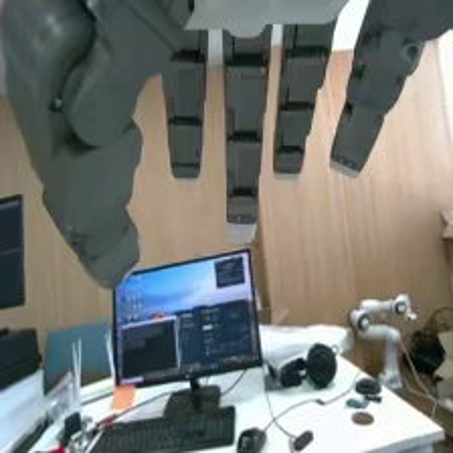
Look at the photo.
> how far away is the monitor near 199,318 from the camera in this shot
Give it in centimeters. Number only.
102.5
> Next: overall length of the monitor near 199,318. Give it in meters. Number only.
0.531
